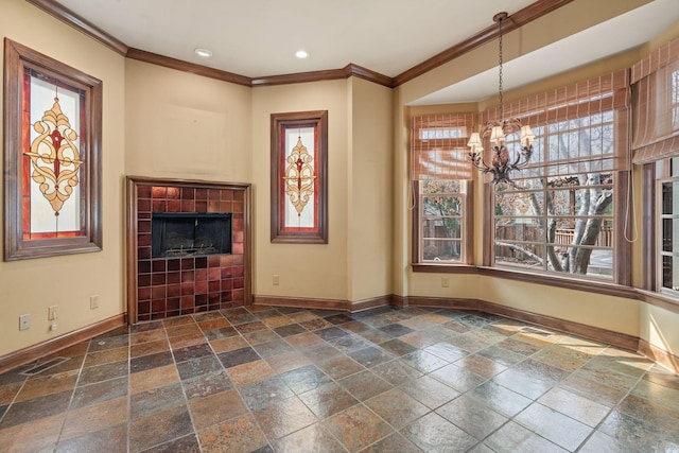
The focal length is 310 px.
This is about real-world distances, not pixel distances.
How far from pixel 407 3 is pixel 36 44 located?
322cm

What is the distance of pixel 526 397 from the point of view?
2.13 m

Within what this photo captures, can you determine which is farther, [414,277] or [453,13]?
[414,277]

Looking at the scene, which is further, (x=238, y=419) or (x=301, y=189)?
(x=301, y=189)

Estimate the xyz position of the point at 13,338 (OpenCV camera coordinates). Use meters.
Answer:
(-2.67, 0.92, 2.56)

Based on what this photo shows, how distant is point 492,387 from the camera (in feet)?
7.34

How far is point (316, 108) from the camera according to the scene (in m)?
4.11

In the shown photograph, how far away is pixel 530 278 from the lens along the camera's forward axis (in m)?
3.53

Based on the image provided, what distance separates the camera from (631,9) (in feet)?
7.56

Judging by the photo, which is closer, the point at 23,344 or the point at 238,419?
the point at 238,419

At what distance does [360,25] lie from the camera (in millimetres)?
3061

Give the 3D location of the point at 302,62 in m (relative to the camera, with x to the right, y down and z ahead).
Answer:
(-0.44, -1.99, 3.79)

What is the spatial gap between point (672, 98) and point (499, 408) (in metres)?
2.74

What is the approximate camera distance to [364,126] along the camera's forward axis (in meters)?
4.04

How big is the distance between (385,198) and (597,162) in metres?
2.25

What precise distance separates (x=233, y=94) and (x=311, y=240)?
2179 mm

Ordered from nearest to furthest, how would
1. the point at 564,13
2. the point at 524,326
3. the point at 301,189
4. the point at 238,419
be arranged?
1. the point at 238,419
2. the point at 564,13
3. the point at 524,326
4. the point at 301,189

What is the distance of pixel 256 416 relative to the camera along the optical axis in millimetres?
1927

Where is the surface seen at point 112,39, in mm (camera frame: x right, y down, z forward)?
(-2362, -1947, 3264)

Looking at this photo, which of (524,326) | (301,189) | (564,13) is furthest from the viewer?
(301,189)

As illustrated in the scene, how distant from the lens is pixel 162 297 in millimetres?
3703

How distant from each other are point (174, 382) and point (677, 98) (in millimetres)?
4401

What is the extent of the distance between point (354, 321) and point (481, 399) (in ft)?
5.67
